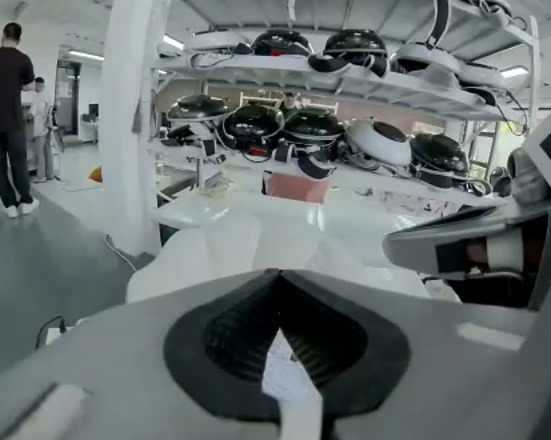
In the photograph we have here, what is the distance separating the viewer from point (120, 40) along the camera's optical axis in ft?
1.887

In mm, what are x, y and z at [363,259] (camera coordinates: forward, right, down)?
(948, 420, 200)

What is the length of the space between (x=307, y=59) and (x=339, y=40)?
0.635ft

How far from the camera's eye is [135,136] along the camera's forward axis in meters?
0.869

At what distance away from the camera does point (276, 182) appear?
179.1 cm

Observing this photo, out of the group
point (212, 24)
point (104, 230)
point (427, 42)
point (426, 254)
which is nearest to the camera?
point (426, 254)

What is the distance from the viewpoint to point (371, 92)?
2.940 ft

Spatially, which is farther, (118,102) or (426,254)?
(118,102)

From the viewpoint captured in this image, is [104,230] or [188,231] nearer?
[188,231]

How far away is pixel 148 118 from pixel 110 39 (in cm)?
48.6

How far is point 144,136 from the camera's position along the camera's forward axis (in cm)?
87.5

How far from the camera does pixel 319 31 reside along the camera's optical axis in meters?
0.900

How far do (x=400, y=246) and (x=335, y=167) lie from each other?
62.8cm

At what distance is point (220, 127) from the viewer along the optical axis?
884 millimetres

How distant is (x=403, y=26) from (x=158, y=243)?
202.9 cm

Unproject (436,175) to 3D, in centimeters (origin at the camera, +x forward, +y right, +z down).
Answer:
(67.8, 65.5, -15.1)

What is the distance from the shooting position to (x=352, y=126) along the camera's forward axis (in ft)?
2.896
